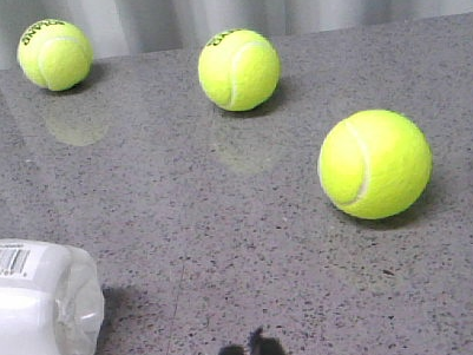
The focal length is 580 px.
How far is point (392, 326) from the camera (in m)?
0.30
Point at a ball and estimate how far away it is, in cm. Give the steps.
Position in the image: (376, 158)
Endpoints: (317, 164), (431, 164)
Span in the image = 431 − 317 = 114 px
Physical span ≈ 6.7 cm
Depth = focal length × physical span / span in the image = 580 × 6.7 / 114 = 34.1 cm
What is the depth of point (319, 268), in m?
0.34
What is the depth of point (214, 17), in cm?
61.7
